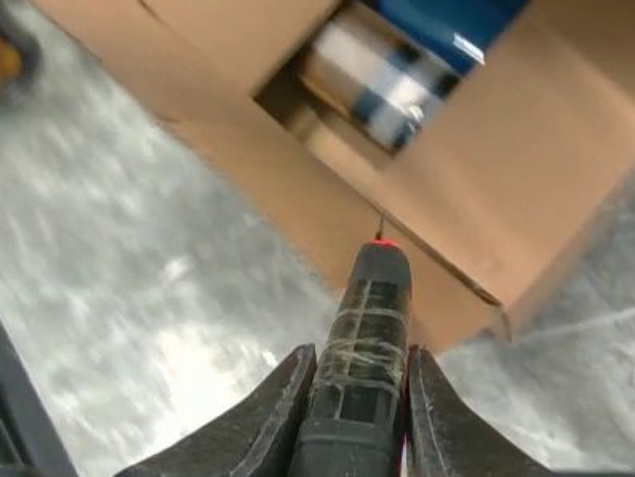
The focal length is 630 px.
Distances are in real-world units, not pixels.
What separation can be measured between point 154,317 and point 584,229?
26.6 centimetres

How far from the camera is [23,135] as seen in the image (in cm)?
47.6

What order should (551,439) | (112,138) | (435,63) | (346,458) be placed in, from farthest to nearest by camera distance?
(112,138)
(435,63)
(551,439)
(346,458)

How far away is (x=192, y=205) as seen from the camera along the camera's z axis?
0.429 meters

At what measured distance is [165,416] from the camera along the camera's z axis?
1.260 feet

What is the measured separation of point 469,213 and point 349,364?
0.158 m

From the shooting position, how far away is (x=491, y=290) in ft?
0.846

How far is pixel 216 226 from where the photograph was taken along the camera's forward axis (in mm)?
420

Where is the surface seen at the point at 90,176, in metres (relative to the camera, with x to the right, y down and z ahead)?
(-0.155, -0.041, 0.453)

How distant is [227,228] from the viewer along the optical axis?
0.418 metres

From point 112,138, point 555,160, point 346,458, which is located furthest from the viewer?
point 112,138

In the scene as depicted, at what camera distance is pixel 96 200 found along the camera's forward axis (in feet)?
1.460

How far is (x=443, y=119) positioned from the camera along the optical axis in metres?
0.285

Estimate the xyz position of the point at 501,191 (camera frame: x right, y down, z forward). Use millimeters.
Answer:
(80, -21, 269)

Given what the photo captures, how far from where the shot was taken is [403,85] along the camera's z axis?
362 millimetres

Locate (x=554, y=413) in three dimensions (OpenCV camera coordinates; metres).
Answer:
(0.134, 0.099, 0.339)

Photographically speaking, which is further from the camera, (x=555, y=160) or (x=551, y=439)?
(x=551, y=439)

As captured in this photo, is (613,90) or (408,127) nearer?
(613,90)

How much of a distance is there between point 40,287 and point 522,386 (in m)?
0.314

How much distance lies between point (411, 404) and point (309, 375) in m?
0.025

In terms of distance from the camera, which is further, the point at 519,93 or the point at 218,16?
the point at 218,16

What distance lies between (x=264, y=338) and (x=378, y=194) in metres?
0.146

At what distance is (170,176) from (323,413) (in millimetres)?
349
